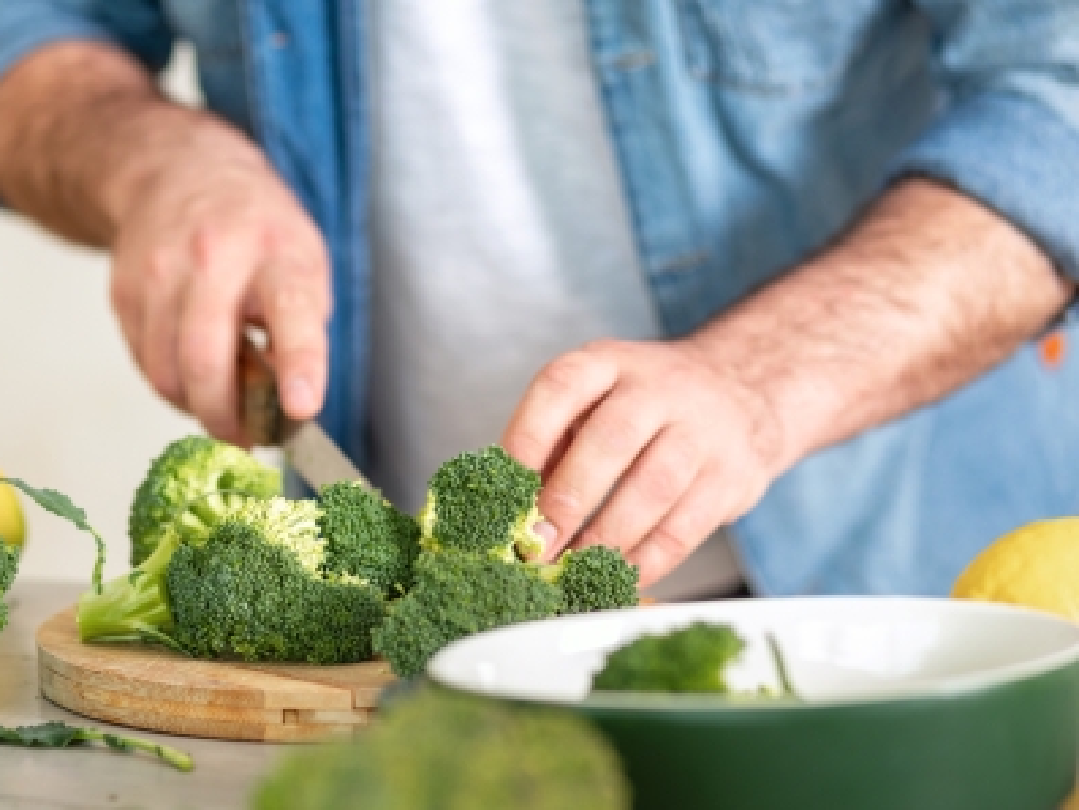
To grasp the knife, what opening width is needed? No need to be exact. Write numbers in words.
three centimetres
The green broccoli @ [270, 591] width? No need to be exact. Write numbers in words.
nine centimetres
What is the Euclidean distance between the round cutting board @ [205, 689] and the knife @ [286, 428]? No need to be exact. Write numbers in words.
thirty centimetres
Estimate the camera's range to the round cutting board @ [205, 689]. No need to be exact. Write numbers in words.
ninety-eight centimetres
